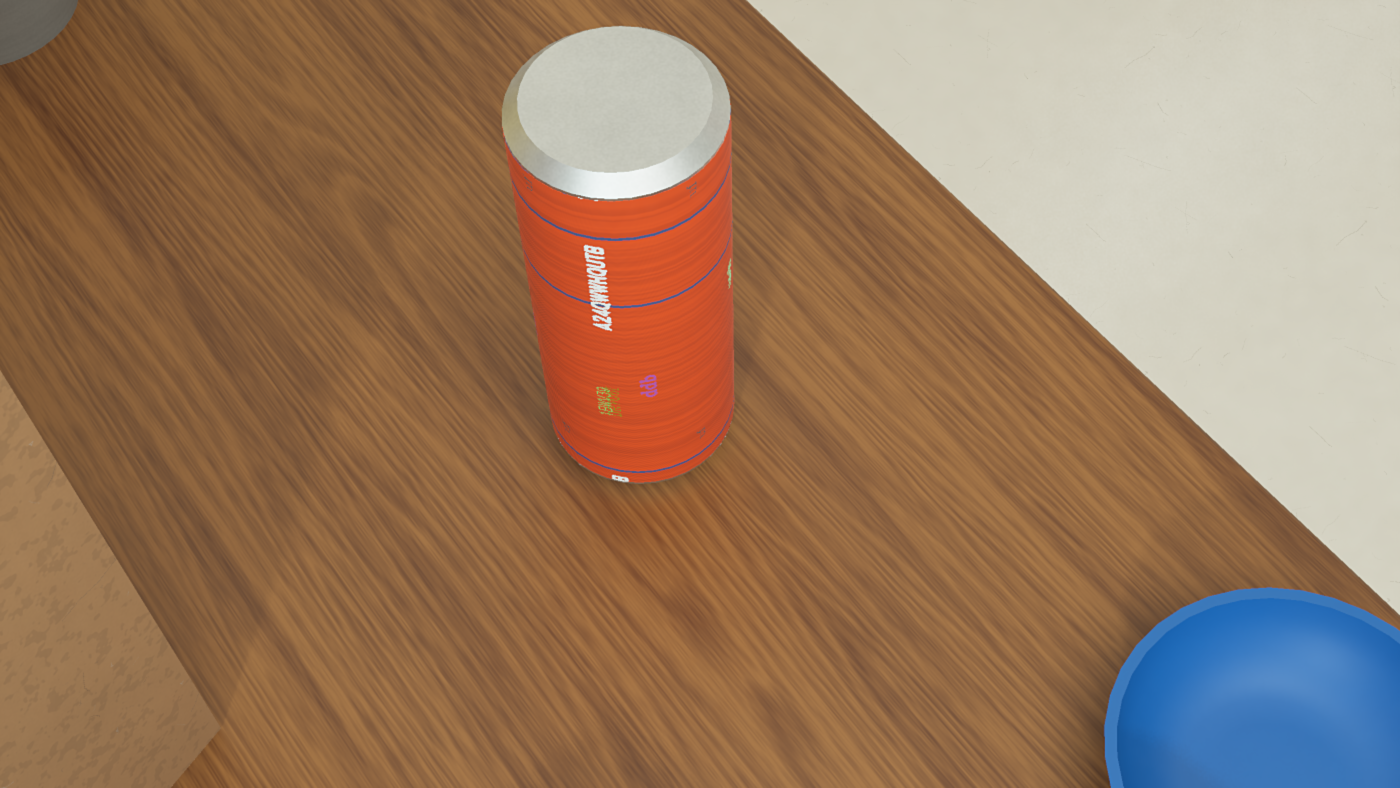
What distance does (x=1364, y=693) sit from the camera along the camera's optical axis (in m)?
0.47

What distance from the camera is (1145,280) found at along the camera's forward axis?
1.66 m

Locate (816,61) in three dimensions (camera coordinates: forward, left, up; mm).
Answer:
(1813, -116, 332)

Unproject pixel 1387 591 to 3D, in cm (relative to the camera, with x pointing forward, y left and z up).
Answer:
(147.9, -56.0, -16.1)

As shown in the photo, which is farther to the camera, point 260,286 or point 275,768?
point 260,286

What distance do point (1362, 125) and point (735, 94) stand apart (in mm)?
1325

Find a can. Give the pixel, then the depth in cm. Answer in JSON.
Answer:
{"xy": [627, 246], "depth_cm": 42.0}

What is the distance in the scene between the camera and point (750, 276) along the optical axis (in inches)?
21.84

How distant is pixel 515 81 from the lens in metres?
0.42

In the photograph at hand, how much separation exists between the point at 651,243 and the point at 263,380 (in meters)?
0.17

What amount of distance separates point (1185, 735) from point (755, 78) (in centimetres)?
25.7

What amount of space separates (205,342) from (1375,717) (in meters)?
0.35

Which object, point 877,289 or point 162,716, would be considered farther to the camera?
point 877,289

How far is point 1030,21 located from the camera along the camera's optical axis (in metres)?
1.84

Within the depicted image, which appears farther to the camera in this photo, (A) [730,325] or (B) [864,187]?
(B) [864,187]

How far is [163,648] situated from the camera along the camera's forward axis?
43.3 cm

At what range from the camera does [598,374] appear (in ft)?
1.53

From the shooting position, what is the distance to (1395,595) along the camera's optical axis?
4.846 feet
